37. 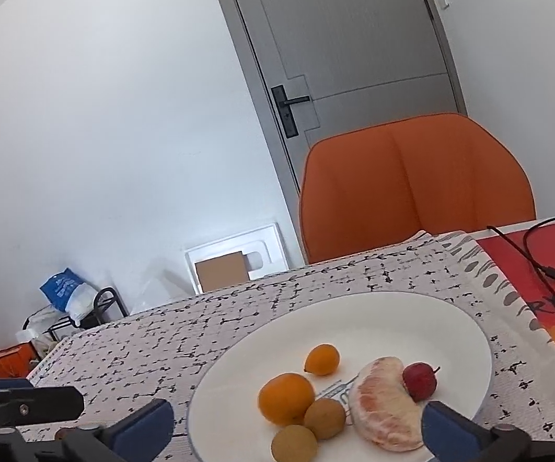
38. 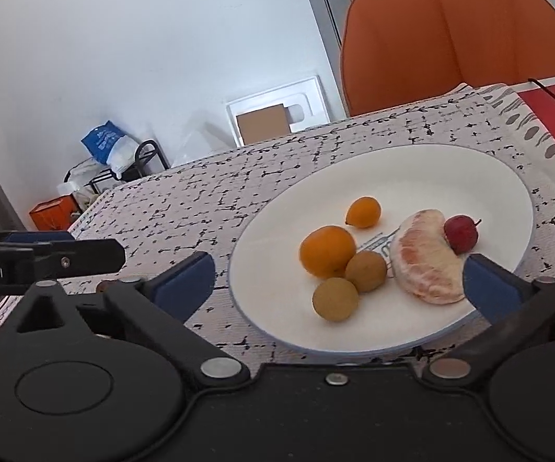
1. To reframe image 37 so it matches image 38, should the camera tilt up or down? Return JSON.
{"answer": "down"}
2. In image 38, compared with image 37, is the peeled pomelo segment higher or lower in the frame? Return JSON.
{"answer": "higher"}
